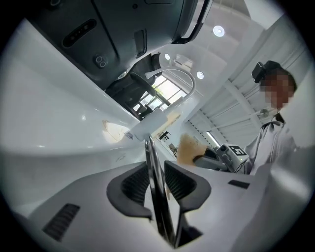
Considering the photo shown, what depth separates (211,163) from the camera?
131 mm

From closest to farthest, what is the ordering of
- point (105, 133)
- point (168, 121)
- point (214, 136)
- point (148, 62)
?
1. point (105, 133)
2. point (168, 121)
3. point (148, 62)
4. point (214, 136)

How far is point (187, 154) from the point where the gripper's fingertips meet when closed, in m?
0.071

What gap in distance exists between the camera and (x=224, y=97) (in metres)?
2.278

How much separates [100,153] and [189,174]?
10.3 cm

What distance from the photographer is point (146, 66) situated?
0.710 m

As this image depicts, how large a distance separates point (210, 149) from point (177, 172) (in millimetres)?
173

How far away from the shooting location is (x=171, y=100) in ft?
18.529

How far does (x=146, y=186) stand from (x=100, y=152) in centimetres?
7.5

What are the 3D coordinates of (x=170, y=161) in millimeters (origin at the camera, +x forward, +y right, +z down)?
(102, 18, 54)

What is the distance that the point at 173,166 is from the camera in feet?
0.290

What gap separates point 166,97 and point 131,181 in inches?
242.41

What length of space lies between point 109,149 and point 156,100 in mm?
6128

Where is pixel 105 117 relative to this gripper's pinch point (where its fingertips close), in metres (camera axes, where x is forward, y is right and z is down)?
(0.011, -0.106, -0.068)

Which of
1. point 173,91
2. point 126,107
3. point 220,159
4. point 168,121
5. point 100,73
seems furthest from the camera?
point 173,91

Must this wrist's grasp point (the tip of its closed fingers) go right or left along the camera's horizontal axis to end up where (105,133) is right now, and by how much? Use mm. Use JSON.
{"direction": "left", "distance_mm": 86}

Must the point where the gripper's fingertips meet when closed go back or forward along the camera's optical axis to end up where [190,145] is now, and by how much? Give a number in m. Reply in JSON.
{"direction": "forward", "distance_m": 0.038}

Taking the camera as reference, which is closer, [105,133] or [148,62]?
[105,133]

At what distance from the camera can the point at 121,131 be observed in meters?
0.150

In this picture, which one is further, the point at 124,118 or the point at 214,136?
the point at 214,136

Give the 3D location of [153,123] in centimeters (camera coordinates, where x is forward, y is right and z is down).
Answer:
(22.5, -1.4, -0.5)

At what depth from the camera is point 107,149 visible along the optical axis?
0.084 meters

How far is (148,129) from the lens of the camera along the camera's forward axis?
225 mm

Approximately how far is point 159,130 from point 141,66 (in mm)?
738

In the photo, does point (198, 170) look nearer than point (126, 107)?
Yes

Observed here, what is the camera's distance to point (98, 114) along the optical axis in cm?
10.3

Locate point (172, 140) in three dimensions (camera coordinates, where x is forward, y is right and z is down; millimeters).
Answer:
(4620, 897, 976)
